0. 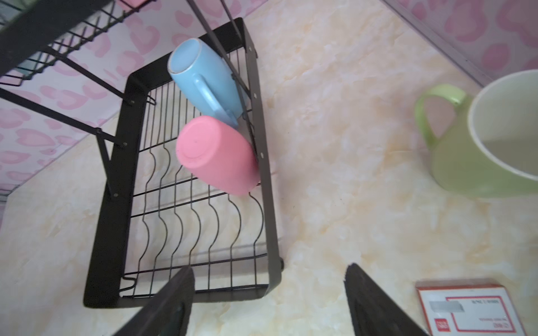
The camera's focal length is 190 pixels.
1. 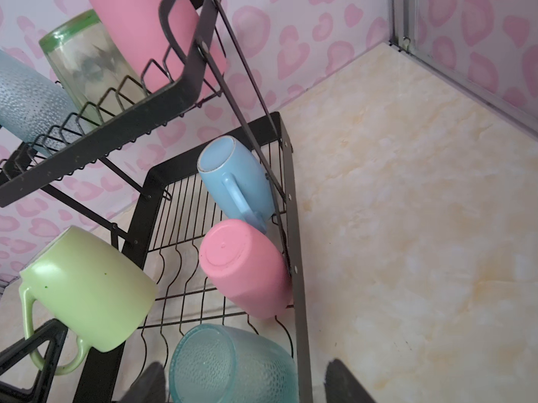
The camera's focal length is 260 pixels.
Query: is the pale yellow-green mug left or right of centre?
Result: Left
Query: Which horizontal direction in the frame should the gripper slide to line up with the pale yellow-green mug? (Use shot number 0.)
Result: Right
